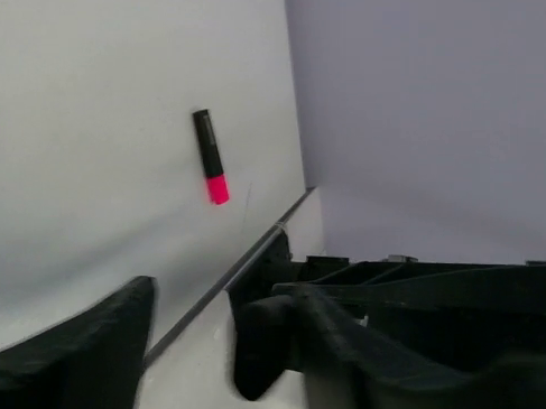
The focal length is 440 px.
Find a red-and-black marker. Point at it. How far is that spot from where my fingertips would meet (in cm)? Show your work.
Where the fingertips would meet: pixel (220, 288), depth ≈ 14.9 cm
Red-and-black marker: pixel (218, 187), depth ≈ 50.1 cm
Forward = object depth - fingertip depth = 50.1 - 14.9 = 35.2 cm
Right of the fingertips ≈ -1.8 cm
Down from the fingertips ≈ -7.5 cm
Straight-line distance = √(forward² + right² + down²) = √(35.2² + (-1.8)² + (-7.5)²) = 36.0 cm
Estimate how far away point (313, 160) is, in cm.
82.8
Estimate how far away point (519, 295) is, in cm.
18.1
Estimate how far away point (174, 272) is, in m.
0.45
